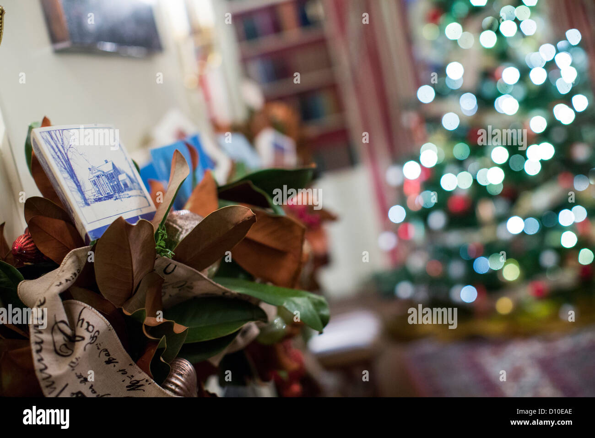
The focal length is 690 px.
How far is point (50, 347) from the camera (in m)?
0.691
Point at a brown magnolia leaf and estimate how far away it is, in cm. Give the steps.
Position in the image: (123, 259)
Opposite edges: (110, 299), (140, 220)
Size in the image = sqrt((140 - 110)**2 + (299 - 220)**2) = 85 px
Real size ~ 9.3 cm
Distance = focal length * real size / size in the image = 690 * 9.3 / 85 = 75.5 cm
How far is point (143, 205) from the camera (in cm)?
88.1
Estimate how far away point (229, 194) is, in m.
1.015
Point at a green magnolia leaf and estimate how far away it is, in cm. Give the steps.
Position in the image: (283, 298)
Opposite edges: (216, 277), (329, 316)
Size in the image = sqrt((329 - 216)**2 + (316 - 277)**2) = 120 px
Real size ~ 15.1 cm
Distance = focal length * real size / size in the image = 690 * 15.1 / 120 = 86.8 cm
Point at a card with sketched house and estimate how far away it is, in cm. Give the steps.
Position in the image: (91, 176)
Opposite edges: (47, 127), (134, 222)
Size in the image = sqrt((134 - 47)**2 + (222 - 127)**2) = 129 px
Real size ~ 15.3 cm
Distance = focal length * real size / size in the image = 690 * 15.3 / 129 = 81.8 cm
